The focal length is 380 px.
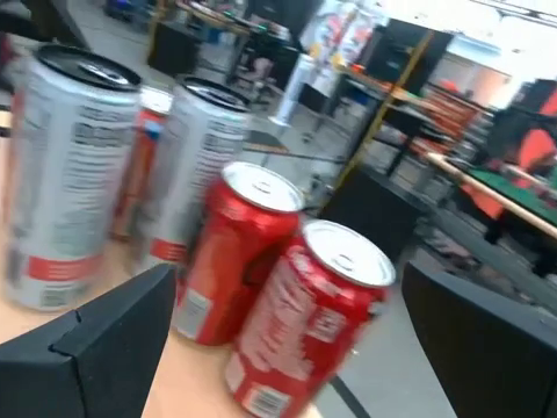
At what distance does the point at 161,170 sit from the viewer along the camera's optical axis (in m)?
0.250

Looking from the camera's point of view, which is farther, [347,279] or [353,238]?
[353,238]

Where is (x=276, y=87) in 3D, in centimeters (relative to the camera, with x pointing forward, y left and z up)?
(489.0, 3.0, 156.9)

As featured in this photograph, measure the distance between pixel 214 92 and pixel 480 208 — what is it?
3239mm

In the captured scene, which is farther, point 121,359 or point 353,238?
point 353,238

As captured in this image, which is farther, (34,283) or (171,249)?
(171,249)

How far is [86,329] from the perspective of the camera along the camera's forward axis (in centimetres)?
6.5

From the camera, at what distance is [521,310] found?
7.5cm

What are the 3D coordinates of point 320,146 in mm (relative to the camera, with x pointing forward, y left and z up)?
(4441, -486, 723)

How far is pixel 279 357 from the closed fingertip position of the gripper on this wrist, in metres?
0.113

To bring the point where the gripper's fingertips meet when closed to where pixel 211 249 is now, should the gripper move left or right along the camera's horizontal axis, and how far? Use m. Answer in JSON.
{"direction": "left", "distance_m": 0.044}

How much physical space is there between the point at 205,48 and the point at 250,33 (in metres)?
0.704

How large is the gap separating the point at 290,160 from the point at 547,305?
7.575ft

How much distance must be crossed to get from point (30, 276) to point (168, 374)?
0.103m

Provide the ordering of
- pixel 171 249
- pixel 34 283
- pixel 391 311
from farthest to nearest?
1. pixel 391 311
2. pixel 171 249
3. pixel 34 283

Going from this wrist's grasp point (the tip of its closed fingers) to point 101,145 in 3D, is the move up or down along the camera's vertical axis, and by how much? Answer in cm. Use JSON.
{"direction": "up", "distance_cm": 5.2}

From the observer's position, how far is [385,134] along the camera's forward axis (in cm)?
301.6

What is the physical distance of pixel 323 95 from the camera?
489.6 centimetres

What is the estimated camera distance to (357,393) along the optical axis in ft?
5.374

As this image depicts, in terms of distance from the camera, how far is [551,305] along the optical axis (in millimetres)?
2164

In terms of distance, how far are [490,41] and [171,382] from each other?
5.432m

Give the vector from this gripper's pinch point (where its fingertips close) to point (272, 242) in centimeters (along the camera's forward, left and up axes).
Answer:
(11.6, 0.8, -0.1)

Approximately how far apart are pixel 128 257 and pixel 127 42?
5.158m

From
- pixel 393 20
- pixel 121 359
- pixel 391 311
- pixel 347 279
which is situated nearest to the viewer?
pixel 121 359

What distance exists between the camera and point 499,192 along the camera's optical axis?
2.345 meters

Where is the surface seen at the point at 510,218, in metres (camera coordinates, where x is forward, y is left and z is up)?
(2.783, -1.658, -0.072)

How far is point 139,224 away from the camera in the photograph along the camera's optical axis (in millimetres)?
271
